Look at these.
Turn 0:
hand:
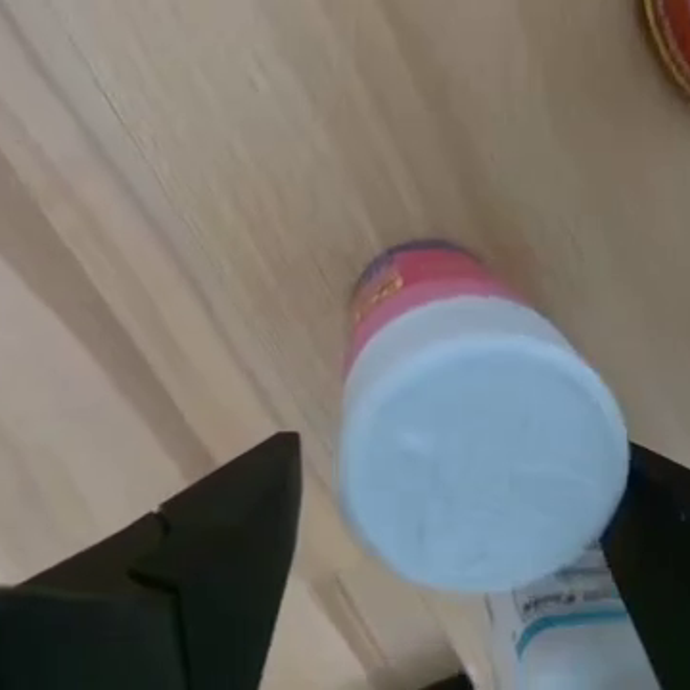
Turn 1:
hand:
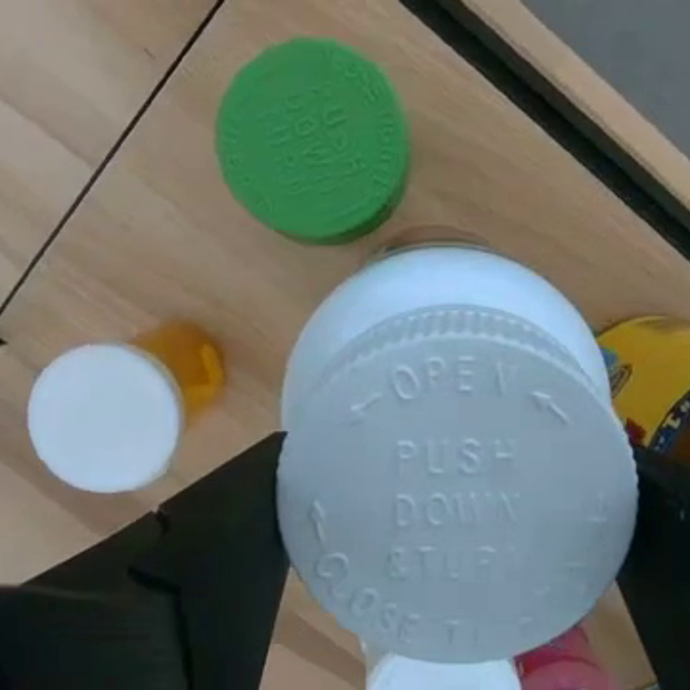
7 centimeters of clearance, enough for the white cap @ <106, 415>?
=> yes
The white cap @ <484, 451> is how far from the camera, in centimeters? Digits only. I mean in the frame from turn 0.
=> 7.8
